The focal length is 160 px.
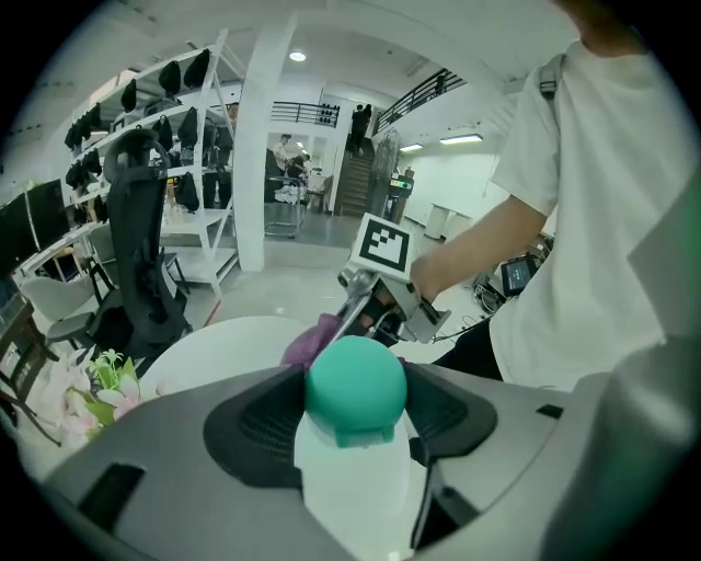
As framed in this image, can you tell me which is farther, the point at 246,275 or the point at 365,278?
the point at 246,275

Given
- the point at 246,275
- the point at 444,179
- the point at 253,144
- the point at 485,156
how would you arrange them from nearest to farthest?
the point at 253,144 < the point at 246,275 < the point at 485,156 < the point at 444,179

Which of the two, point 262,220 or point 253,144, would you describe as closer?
point 253,144

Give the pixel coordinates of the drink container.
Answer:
(354, 438)

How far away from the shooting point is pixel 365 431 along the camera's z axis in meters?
0.07

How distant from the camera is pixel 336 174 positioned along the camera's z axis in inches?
119.76

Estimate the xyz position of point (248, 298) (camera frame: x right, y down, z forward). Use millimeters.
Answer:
(-912, 135, 1290)

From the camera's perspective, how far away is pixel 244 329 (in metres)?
0.33

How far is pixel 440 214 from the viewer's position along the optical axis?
337.7cm

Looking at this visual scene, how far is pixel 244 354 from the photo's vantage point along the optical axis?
0.925 ft

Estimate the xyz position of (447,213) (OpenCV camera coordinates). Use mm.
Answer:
(2160, -1615, 3359)

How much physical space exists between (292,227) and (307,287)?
96.9 centimetres

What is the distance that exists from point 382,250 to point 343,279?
74 mm

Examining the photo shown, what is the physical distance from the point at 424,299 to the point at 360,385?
0.16 meters

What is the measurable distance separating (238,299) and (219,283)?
292 millimetres

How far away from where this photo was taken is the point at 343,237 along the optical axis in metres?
2.23

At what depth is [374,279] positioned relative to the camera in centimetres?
16.6

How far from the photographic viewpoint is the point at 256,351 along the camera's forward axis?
0.974 ft
